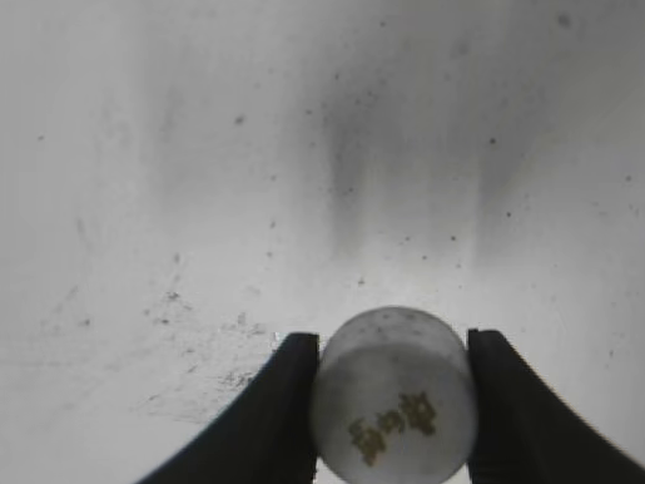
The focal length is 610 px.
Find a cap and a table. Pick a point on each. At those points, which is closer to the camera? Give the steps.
Cap: pixel (395, 401), depth: about 9.9 cm
Table: pixel (561, 159), depth: about 13.9 cm
Compare the depths: 9.9 < 13.9
Answer: cap
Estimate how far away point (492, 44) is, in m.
0.130
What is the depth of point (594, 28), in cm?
12.7
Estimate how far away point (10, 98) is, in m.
0.142
